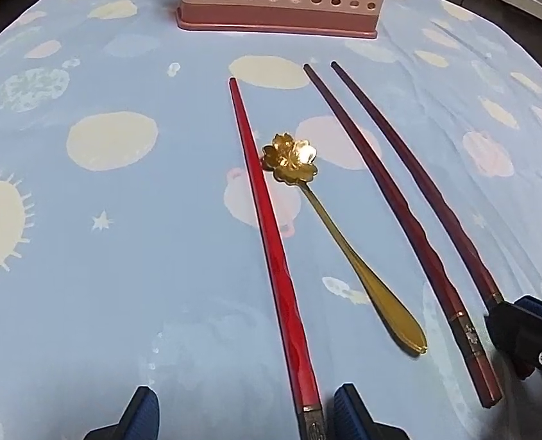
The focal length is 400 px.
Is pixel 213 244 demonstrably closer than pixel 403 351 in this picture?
No

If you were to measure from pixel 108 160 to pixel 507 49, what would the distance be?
54.4cm

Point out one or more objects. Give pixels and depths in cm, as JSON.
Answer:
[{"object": "bright red chopstick", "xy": [275, 257], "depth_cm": 15.4}, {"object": "gold flower-bowl spoon", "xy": [383, 297], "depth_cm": 14.8}]

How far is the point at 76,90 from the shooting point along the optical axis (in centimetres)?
22.1

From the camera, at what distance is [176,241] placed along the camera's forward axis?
0.508ft

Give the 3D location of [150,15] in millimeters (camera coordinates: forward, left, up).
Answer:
(312, 103, 190)

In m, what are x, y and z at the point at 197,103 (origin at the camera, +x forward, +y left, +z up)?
(0.222, 0.041, 0.069)

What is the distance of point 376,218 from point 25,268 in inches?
6.07

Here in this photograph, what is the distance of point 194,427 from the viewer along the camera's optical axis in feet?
0.355

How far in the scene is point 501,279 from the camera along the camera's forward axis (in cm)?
16.7

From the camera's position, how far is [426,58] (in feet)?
1.089

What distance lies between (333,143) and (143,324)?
0.138m

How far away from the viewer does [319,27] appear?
1.062 ft

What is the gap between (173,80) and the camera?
0.780 feet

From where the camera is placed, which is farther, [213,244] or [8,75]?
[8,75]

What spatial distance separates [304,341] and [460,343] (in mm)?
66

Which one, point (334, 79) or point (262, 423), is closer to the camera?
point (262, 423)

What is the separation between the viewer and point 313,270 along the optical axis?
15.4cm
